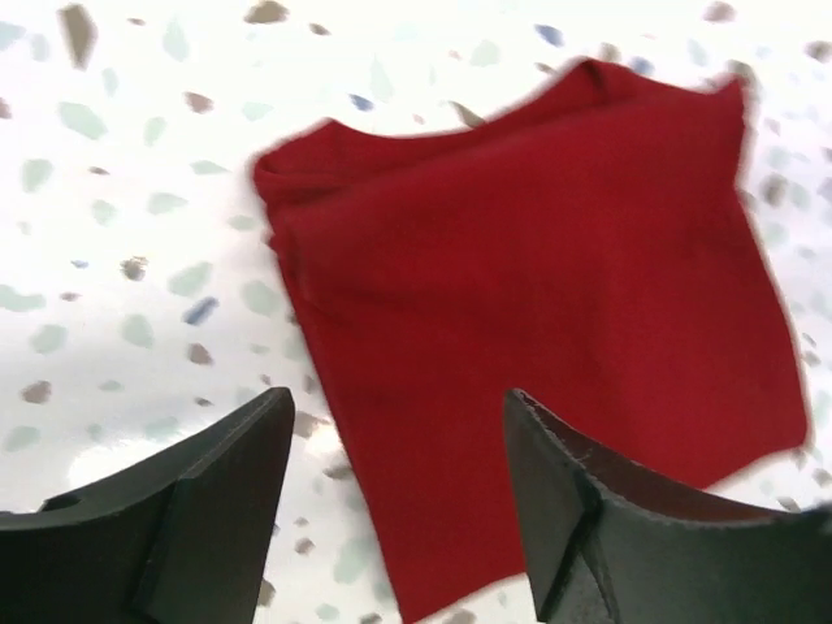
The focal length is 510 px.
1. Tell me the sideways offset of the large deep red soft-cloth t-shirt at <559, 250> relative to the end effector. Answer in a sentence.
Lining my fingers up with the large deep red soft-cloth t-shirt at <559, 250> takes a sideways move of 7.6 centimetres to the right.
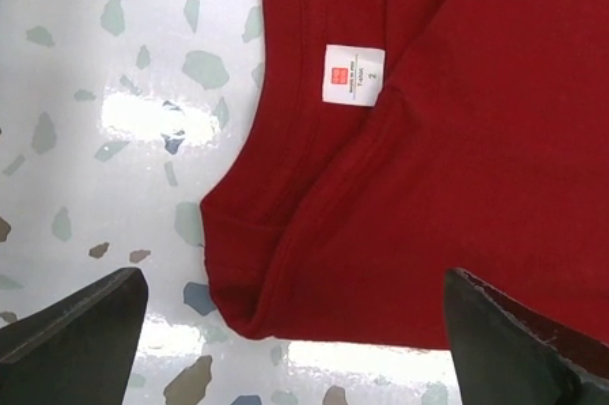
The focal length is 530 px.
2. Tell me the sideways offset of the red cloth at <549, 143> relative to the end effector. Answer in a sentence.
Lining my fingers up with the red cloth at <549, 143> takes a sideways move of 11.0 centimetres to the right.
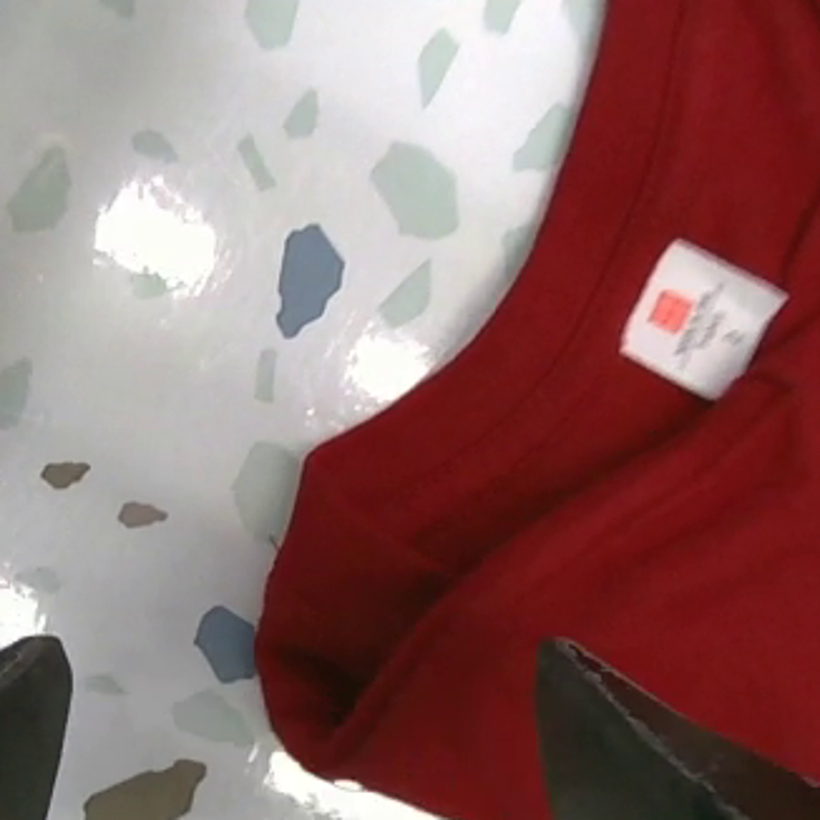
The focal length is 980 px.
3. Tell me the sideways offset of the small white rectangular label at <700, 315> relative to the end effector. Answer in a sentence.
Lining my fingers up with the small white rectangular label at <700, 315> takes a sideways move of 7.9 centimetres to the right.
